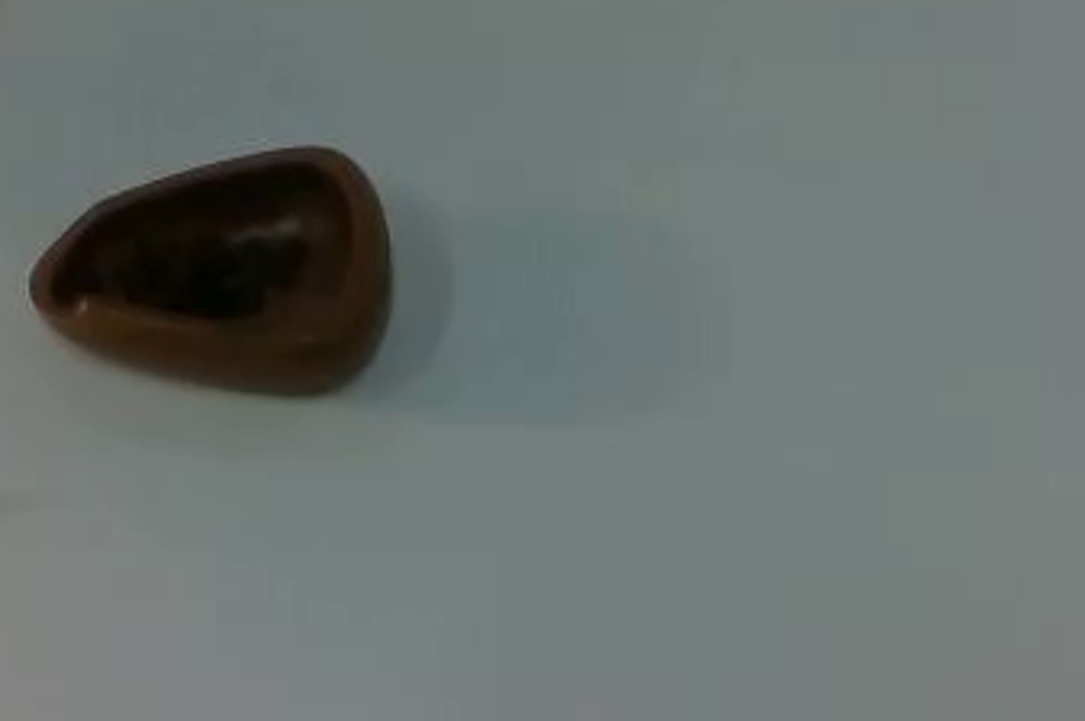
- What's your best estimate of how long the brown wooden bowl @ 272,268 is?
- about 0.093 meters
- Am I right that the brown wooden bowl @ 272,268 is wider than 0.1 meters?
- no
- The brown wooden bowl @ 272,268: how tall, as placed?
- about 0.036 meters
